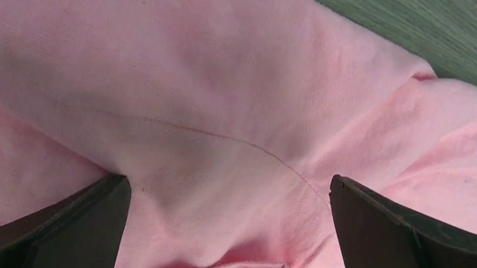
the pink cloth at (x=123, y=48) side relative to gripper (left/right): left
TCP approach offset of the pink cloth (mm): 30
